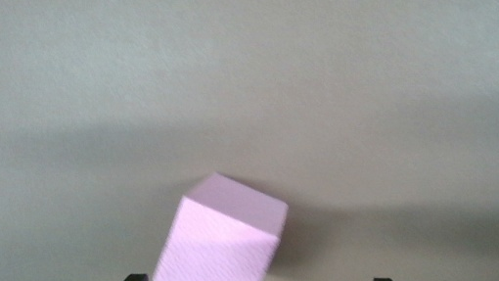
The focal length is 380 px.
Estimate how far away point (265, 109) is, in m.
0.264
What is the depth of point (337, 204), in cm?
27.2
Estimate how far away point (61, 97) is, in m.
0.280
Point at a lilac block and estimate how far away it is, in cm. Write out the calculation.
Position in the image: (226, 231)
Opposite edges: (173, 224), (268, 265)
Apparent size = √((268 - 173)² + (265 - 224)²) = 103 px
Actual size ≈ 6.0 cm
Distance = focal length · actual size / apparent size = 380 · 6.0 / 103 = 22.1 cm
